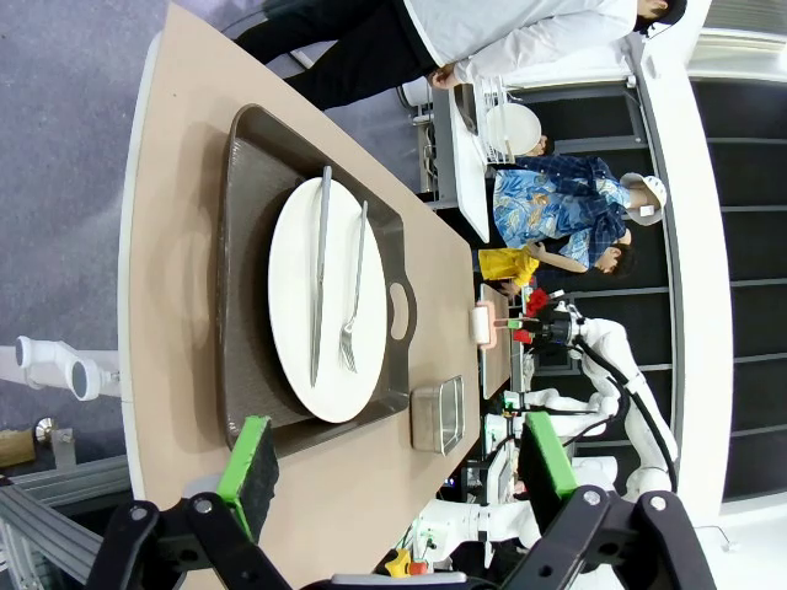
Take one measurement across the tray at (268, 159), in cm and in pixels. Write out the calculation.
Physical size ≈ 28.7 cm
Edges: (317, 148), (317, 444)
Apparent size = 444 − 148 = 296 px
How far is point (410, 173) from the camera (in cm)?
358.3
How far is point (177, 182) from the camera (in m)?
0.291
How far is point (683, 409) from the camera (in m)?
3.753
